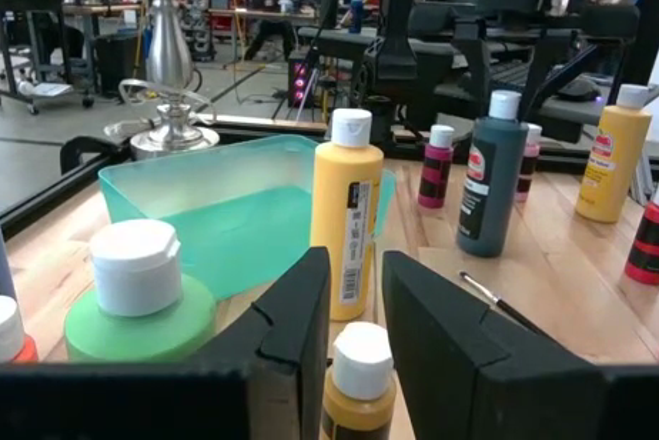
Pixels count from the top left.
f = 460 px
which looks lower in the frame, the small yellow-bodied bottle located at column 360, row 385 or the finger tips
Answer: The small yellow-bodied bottle located at column 360, row 385.
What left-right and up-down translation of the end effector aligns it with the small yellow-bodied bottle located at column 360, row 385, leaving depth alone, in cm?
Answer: Right: 0.8 cm, down: 8.7 cm.
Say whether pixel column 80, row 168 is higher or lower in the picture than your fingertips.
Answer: Higher.
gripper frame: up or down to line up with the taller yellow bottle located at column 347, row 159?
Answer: Down.
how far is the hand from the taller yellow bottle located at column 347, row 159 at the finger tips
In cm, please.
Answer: About 21.2 cm.
